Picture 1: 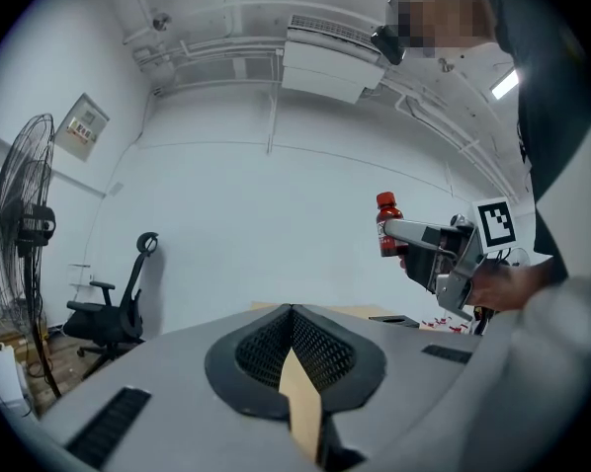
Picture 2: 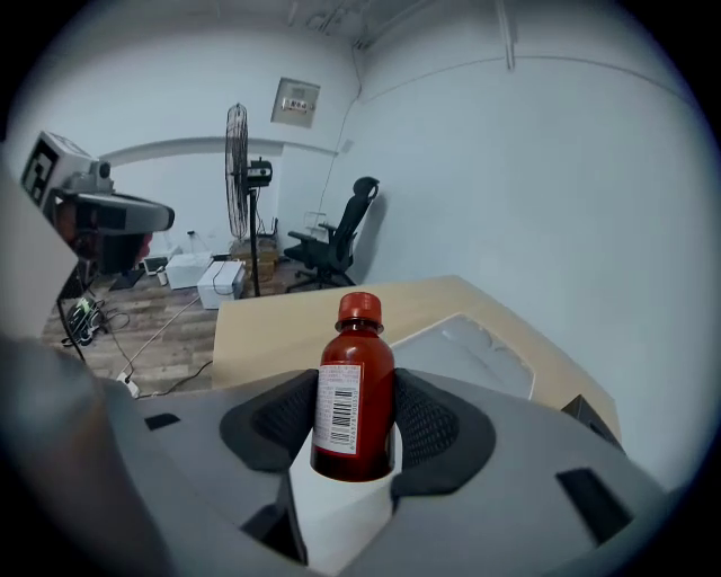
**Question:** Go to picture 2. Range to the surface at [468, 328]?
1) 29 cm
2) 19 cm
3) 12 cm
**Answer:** 1

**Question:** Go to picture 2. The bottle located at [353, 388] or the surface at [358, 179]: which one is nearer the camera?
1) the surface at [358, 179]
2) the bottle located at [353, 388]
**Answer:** 2

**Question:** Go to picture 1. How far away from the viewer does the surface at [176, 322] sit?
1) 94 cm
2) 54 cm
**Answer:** 1

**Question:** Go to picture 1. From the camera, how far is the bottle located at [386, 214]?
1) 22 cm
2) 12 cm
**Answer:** 1

